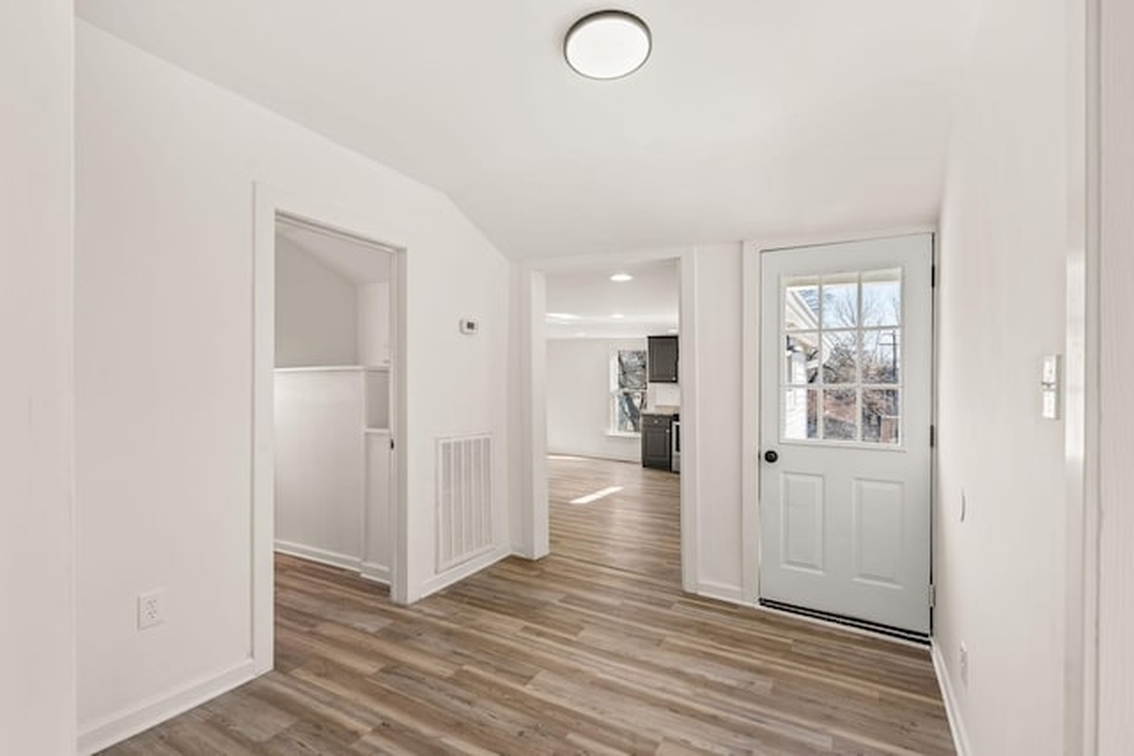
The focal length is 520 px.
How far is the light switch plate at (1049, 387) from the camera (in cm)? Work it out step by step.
Endpoints: (1051, 354), (1049, 419)
Actual size ≈ 11.3 cm
Apparent size = √((1051 − 1049)² + (419 − 354)²) = 65 px
Depth = focal length × actual size / apparent size = 520 × 11.3 / 65 = 90.4 cm
